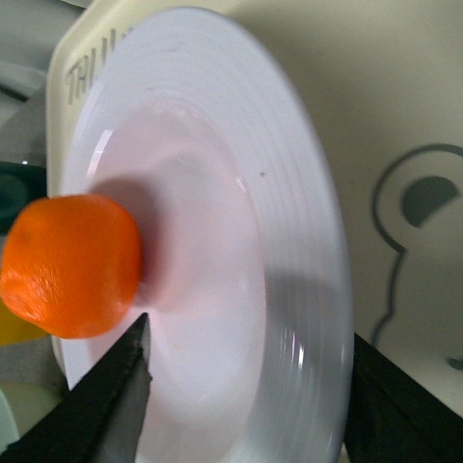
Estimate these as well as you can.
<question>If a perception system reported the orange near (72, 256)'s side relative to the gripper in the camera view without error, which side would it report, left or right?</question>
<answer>left</answer>
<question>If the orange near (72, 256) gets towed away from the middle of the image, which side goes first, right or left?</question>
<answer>left</answer>
